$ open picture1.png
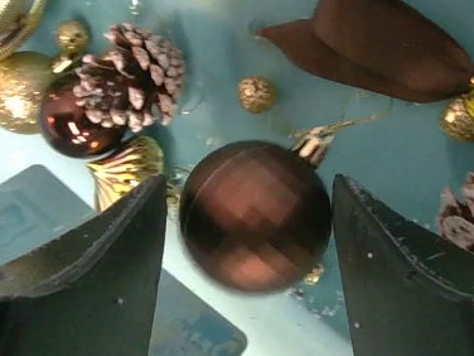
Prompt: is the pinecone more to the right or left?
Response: left

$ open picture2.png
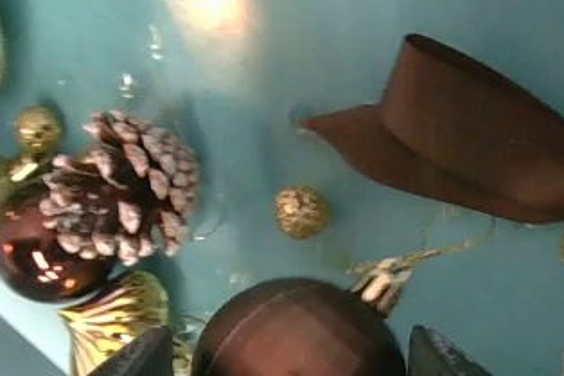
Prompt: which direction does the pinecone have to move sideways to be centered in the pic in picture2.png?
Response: right

